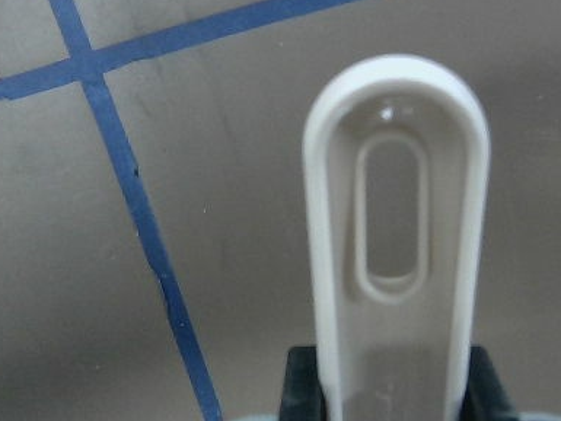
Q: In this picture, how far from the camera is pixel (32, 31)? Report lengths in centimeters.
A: 29.8 cm, roughly.
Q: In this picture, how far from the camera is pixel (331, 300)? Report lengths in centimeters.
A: 13.2 cm, roughly.
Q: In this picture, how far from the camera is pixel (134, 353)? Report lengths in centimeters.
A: 33.7 cm, roughly.
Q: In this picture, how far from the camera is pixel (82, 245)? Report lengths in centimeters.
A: 32.3 cm, roughly.
